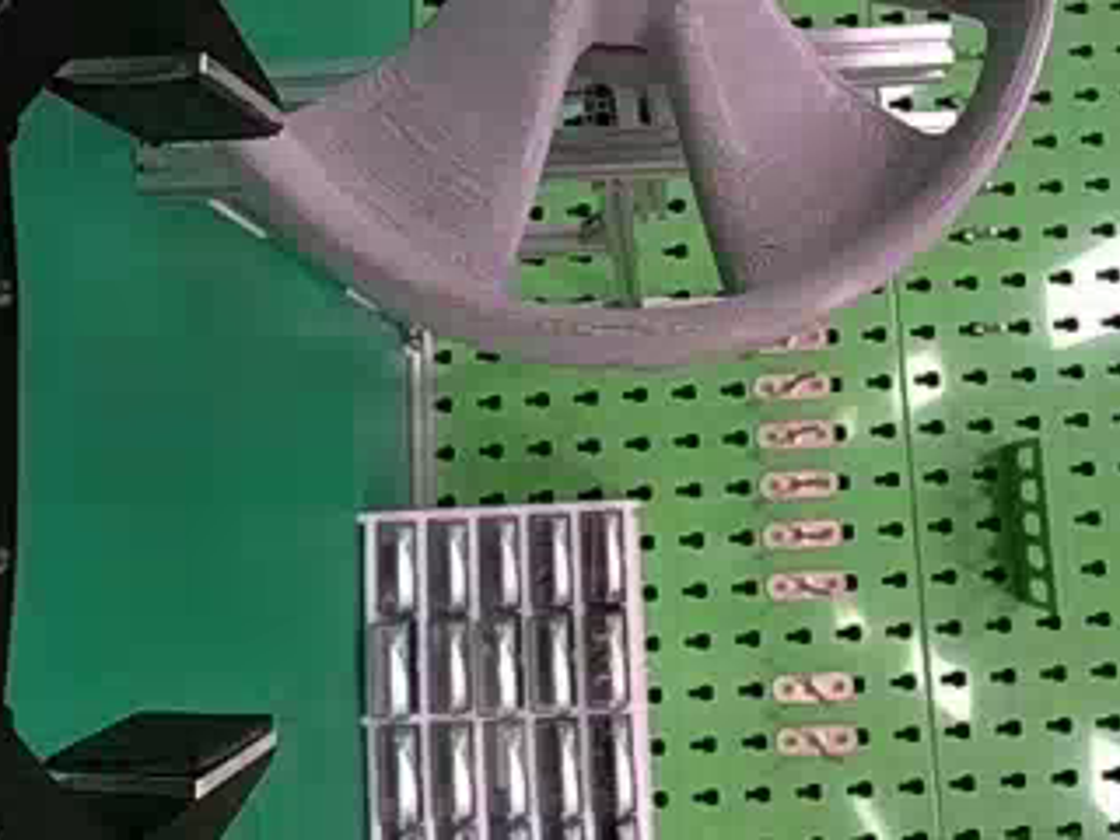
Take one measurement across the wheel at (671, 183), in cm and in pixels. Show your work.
True size ≈ 22.0 cm
Opposite edges: (246, 183), (981, 183)
Size in the image = 981 − 246 = 735 px
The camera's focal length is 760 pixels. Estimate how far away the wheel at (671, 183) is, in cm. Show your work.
Distance from the camera = focal length × true size / size in the image = 760 × 22.0 / 735 = 22.7 cm
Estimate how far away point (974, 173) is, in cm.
23.6
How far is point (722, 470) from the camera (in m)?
0.766
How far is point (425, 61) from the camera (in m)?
0.235
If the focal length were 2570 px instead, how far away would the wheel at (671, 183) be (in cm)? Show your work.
Distance from the camera = focal length × true size / size in the image = 2570 × 22.0 / 735 = 76.9 cm
